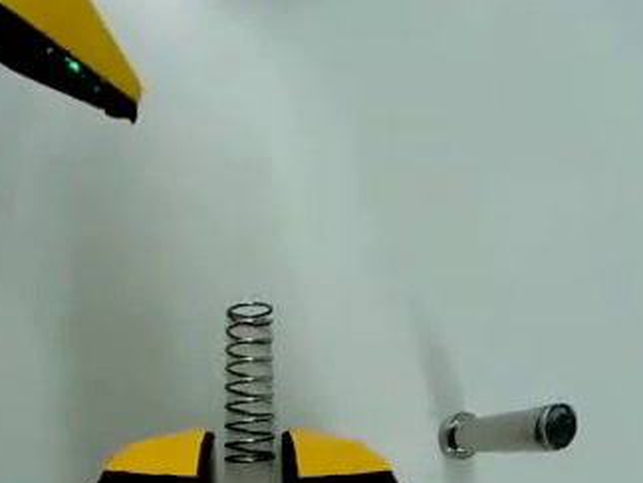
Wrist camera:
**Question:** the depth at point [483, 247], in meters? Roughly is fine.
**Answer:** 0.16 meters, roughly.

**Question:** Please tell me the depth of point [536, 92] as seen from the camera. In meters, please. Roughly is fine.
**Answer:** I'd say 0.22 meters.

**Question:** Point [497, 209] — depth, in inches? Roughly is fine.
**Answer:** I'd estimate 7 inches.

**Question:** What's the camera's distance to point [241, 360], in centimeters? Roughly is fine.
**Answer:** It's roughly 13 centimeters from the lens.

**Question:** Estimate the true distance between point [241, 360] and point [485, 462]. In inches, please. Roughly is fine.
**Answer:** approx 4 inches

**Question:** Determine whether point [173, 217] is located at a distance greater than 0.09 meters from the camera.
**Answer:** yes

